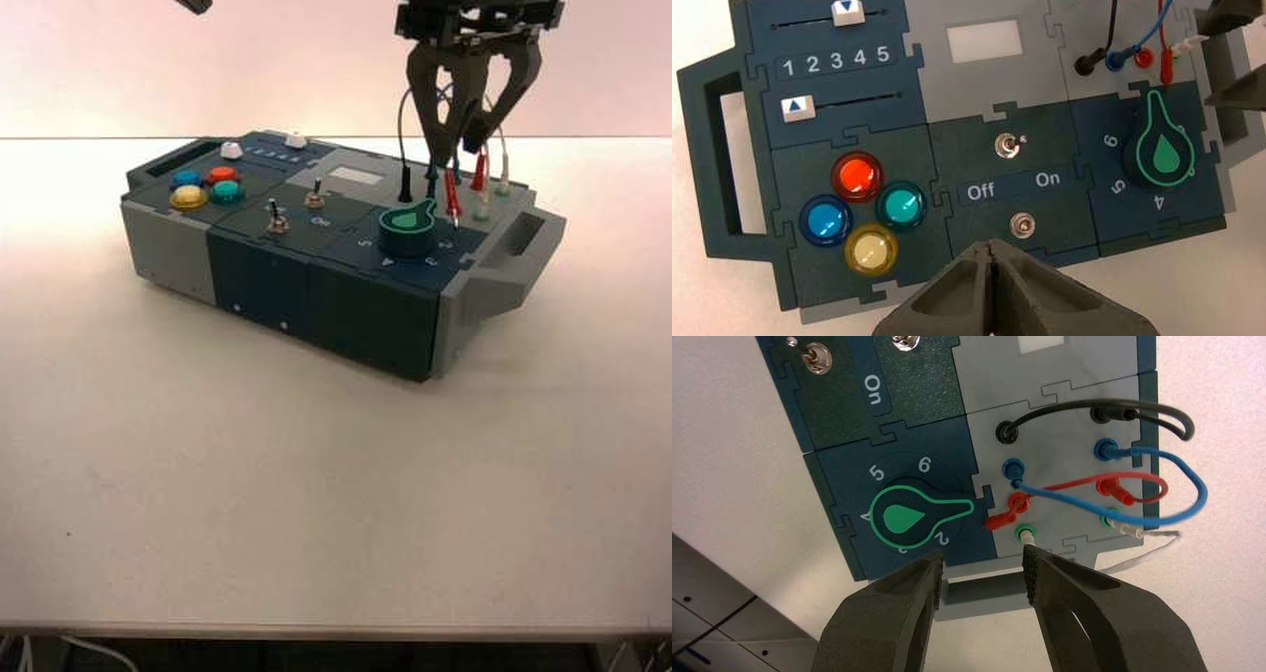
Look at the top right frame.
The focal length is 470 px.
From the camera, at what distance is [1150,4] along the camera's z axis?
0.340 metres

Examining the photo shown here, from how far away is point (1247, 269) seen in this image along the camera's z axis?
16.93 inches

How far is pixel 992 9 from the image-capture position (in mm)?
320

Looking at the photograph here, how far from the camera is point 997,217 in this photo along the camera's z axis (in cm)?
30.6

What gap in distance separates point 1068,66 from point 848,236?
186 mm

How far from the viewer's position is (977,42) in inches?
12.42

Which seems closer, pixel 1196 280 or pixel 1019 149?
pixel 1019 149

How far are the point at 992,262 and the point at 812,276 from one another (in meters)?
0.197

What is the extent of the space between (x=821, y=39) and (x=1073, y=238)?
0.690ft

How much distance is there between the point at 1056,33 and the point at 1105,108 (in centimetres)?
6.2

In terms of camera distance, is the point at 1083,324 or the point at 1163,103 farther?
the point at 1163,103

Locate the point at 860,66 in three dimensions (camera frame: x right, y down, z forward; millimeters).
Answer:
(-70, -66, 300)

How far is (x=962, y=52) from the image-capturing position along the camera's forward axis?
313 mm

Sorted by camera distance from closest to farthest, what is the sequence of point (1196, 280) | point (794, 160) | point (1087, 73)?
point (794, 160) < point (1087, 73) < point (1196, 280)

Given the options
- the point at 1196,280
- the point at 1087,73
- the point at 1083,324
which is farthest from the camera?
the point at 1196,280

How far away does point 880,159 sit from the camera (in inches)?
11.66

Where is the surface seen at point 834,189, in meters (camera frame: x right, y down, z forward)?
(-0.084, 0.013, 0.287)

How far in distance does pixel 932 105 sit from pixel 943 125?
0.015 metres

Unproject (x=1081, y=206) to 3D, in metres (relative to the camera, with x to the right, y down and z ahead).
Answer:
(0.076, 0.026, 0.316)

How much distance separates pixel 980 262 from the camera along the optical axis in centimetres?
11.6

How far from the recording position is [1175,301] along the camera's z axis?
414 mm

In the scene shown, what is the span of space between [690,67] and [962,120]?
0.172 meters

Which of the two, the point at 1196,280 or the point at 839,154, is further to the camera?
the point at 1196,280
